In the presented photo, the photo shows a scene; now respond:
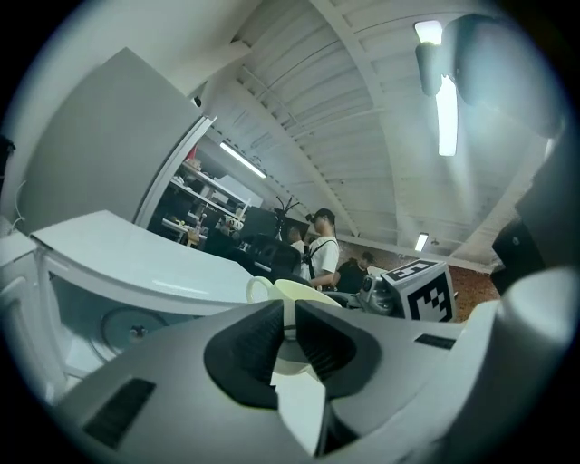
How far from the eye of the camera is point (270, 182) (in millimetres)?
3780

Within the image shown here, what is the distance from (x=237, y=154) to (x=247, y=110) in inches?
38.20

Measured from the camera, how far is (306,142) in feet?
6.921

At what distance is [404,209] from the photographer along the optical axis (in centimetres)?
248.4

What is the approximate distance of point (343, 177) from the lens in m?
2.558

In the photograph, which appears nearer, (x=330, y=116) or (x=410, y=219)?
(x=330, y=116)

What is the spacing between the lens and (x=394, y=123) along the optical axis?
3.712 ft

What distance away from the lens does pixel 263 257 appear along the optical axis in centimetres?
66.7

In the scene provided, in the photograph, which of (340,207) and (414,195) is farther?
(340,207)

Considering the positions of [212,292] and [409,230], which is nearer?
[212,292]

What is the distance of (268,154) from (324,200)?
1.941m

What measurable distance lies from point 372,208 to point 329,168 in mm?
1573

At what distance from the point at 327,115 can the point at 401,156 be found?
119.1 cm

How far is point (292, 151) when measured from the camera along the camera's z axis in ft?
7.288

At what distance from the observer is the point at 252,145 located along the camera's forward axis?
104.23 inches

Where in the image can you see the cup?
(304, 293)

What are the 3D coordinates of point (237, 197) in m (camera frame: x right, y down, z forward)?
(-1.262, -0.780, 3.072)

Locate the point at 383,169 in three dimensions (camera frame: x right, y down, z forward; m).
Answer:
(1.541, -1.000, 1.910)
